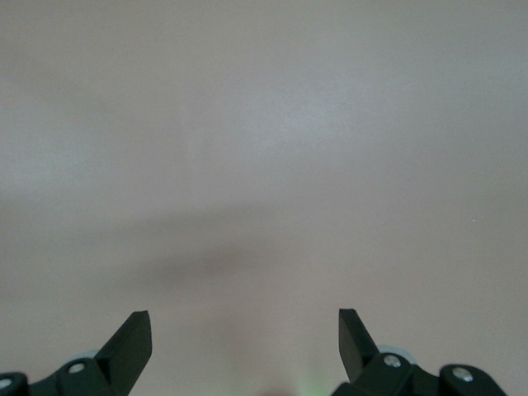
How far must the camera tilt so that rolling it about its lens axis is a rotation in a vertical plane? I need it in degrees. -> 83 degrees.
